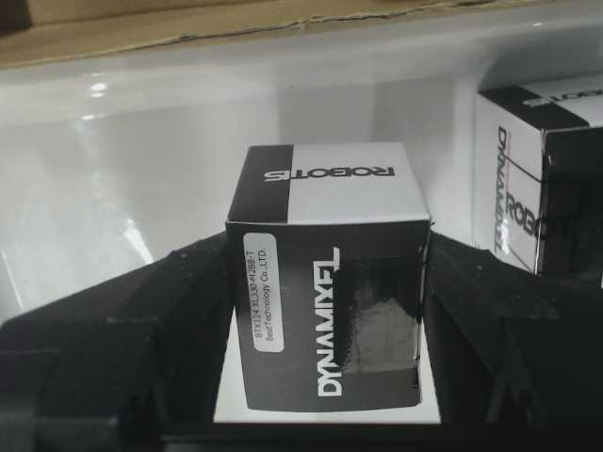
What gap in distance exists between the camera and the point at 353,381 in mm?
154

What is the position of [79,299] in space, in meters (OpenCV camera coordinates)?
(-0.034, 0.010, 0.097)

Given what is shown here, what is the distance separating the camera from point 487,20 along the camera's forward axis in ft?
0.672

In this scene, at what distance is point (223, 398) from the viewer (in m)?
0.266

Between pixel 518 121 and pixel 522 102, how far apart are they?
14 millimetres

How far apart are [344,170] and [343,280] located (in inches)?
1.21

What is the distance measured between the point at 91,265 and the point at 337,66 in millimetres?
119

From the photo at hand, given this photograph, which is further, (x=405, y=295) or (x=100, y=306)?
(x=405, y=295)

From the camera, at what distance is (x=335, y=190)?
0.147 metres

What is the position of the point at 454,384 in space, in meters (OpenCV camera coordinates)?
(0.032, 0.031, 0.127)

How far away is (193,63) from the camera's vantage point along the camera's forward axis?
0.678 feet

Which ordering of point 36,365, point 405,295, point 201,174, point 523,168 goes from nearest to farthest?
point 36,365, point 405,295, point 523,168, point 201,174

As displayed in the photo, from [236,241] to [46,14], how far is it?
11.4 cm

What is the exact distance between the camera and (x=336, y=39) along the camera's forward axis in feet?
0.674

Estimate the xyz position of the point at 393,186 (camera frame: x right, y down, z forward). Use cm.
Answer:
(2.3, -1.1, 14.6)

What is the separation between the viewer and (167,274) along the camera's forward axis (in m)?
0.111

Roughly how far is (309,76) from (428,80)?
0.041 meters

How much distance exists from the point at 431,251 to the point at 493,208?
3.52 inches

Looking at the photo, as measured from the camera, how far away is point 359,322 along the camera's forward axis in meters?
0.146

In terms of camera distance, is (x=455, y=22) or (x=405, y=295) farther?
(x=455, y=22)

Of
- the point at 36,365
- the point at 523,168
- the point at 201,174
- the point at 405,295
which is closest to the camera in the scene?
the point at 36,365

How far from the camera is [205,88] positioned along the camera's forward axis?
21.0 centimetres

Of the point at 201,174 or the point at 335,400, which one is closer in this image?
the point at 335,400
